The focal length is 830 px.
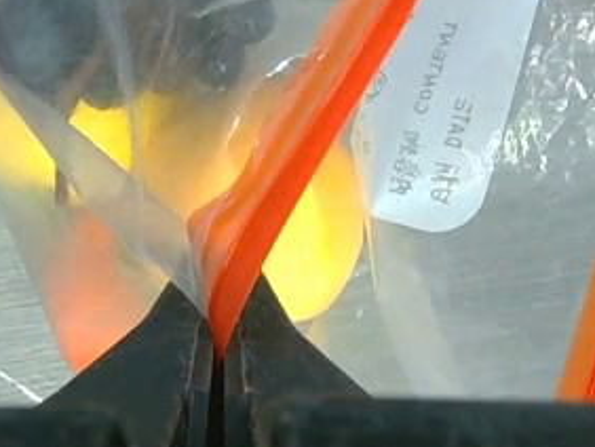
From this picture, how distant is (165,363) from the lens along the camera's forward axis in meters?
0.10

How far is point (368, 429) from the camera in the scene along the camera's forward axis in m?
0.04

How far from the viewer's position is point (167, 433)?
72 millimetres

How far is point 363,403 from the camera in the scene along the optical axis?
3.6cm

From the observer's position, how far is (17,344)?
14.29 inches
